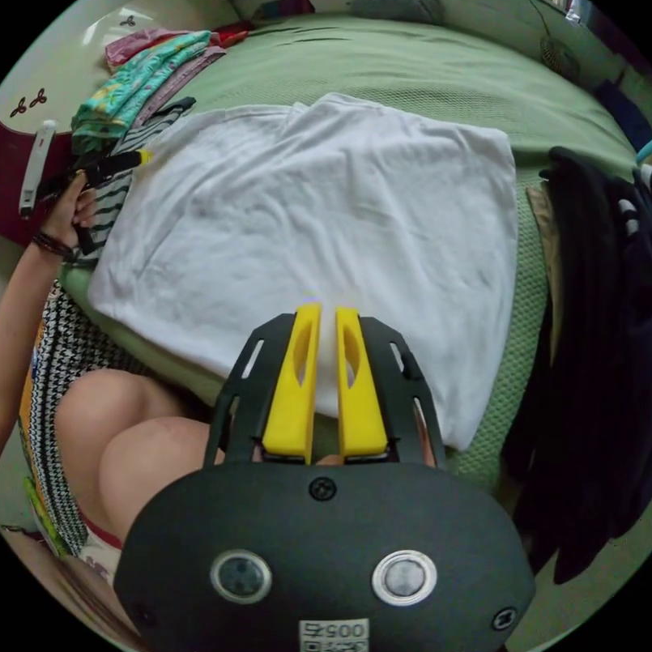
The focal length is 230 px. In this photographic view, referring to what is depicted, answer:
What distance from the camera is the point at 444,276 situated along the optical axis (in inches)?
6.77

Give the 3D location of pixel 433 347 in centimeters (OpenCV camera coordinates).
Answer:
(8.4, 1.7, 16.4)

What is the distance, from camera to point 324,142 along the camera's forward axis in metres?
0.216

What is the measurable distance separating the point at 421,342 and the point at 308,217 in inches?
6.22

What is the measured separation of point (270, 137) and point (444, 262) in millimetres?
277

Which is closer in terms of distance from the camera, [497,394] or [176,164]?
[497,394]

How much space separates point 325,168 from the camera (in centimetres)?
20.2

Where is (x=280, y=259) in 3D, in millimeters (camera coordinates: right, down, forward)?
(-44, -63, 208)

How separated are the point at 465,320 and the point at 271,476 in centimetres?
17.3

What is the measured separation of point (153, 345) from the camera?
0.236m

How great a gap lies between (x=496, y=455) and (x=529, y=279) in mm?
163

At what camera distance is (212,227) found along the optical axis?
0.231 meters

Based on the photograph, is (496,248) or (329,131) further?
(329,131)

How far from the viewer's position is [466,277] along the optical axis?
16.9 centimetres

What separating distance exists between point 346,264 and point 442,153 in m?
0.168

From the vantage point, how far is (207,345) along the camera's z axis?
20.9cm

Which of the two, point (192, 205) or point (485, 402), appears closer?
point (485, 402)

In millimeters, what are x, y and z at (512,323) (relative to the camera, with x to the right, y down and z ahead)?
(164, -1, 159)

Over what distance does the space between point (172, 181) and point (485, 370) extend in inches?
17.86

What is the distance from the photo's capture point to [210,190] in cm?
23.3

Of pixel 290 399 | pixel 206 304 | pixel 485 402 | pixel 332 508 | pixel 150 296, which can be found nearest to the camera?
pixel 332 508

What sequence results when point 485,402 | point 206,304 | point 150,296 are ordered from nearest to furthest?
point 485,402
point 206,304
point 150,296

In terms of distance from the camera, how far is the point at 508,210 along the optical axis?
0.543 ft
